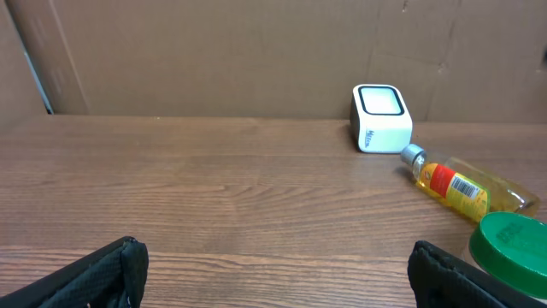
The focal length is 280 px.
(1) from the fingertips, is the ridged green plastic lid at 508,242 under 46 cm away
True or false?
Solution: True.
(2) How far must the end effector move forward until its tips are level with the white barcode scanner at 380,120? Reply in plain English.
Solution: For the fingertips to be even with the white barcode scanner at 380,120, the arm must advance 0.379 m.
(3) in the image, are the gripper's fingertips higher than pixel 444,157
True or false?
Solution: False.
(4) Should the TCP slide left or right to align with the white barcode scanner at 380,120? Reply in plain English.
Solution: The white barcode scanner at 380,120 lies to the gripper's right.
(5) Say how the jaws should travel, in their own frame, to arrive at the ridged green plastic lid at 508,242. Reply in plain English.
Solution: Using the gripper's own axes, the move from the fingertips to the ridged green plastic lid at 508,242 is 0.181 m to the right, 0.082 m down and 0.090 m forward.
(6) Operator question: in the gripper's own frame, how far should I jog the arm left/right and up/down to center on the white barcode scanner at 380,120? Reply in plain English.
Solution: The in-plane displacement from the gripper axis to the white barcode scanner at 380,120 amounts to 0.181 m to the right and 0.083 m down.
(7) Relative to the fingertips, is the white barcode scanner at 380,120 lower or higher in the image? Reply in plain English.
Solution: In the image, the white barcode scanner at 380,120 appears higher than the fingertips.
